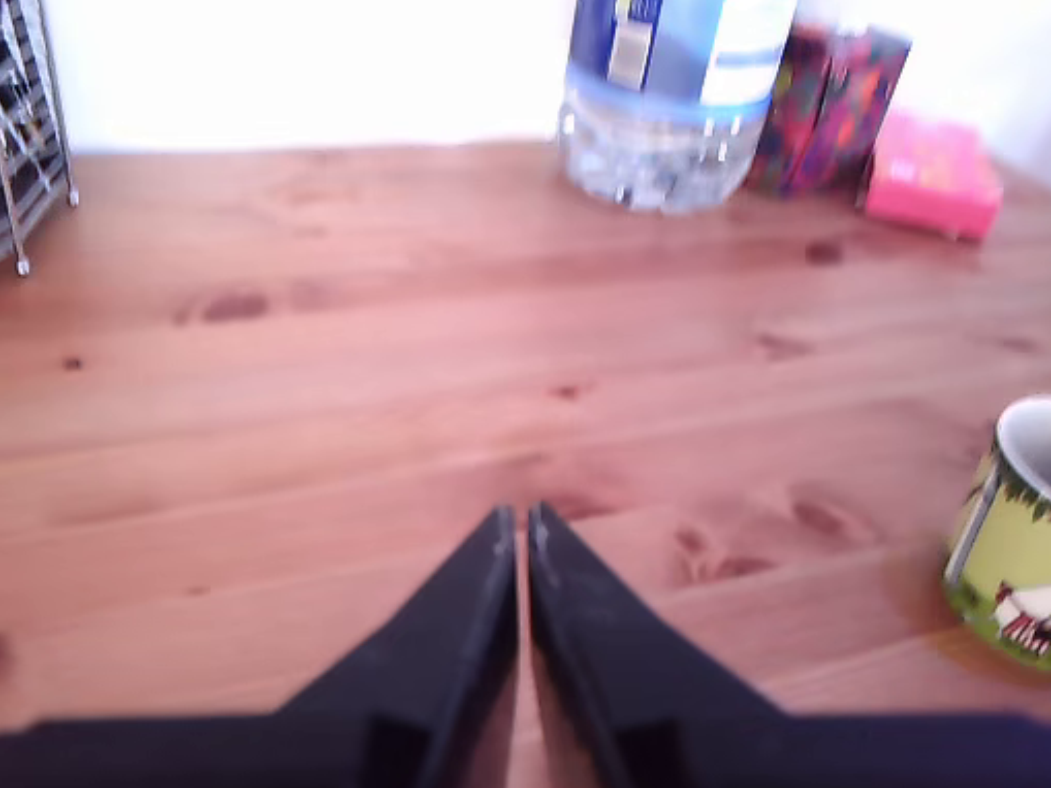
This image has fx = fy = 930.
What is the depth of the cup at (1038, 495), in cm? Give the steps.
Physical size ≈ 11.0 cm
Opposite edges: (1038, 395), (1038, 669)
Apparent size = 669 - 395 = 274 px
Depth = focal length * physical size / apparent size = 930 * 11.0 / 274 = 37.3 cm
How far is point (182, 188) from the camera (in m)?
0.646
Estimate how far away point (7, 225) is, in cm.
52.0
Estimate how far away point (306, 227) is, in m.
0.620
